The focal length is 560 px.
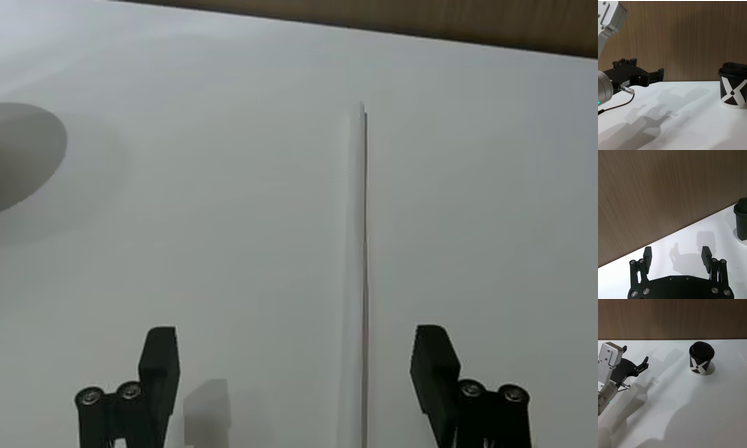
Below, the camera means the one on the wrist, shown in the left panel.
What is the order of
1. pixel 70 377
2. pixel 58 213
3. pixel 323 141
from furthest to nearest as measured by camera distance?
pixel 323 141, pixel 58 213, pixel 70 377

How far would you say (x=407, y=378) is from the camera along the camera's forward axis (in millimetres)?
197

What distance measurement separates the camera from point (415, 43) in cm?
33.9

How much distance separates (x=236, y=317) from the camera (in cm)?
21.2

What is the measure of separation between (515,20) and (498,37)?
0.013 metres

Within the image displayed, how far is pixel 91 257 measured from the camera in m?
0.229

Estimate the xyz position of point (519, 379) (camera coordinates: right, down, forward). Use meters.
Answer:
(0.079, 0.056, 0.198)

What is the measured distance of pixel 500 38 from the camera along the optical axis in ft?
1.081

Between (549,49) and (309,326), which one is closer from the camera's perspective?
(309,326)

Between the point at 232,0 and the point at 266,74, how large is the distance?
0.073 metres

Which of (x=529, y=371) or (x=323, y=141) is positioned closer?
(x=529, y=371)

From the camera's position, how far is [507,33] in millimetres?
325

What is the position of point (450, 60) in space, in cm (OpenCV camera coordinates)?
(8.6, -9.2, 32.9)

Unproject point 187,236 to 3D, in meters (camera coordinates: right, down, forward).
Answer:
(-0.048, 0.006, 0.238)

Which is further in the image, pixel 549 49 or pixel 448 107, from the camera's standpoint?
pixel 549 49

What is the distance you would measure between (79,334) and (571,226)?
21.1 cm

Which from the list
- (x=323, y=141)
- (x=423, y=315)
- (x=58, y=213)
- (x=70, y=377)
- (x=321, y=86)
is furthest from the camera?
(x=321, y=86)

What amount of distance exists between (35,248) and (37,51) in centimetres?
16.5

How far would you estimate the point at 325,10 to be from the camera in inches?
13.64

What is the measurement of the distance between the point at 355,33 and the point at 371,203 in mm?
141

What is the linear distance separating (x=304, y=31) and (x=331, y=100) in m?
0.070

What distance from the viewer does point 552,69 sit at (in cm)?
32.3

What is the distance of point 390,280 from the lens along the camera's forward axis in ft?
0.743
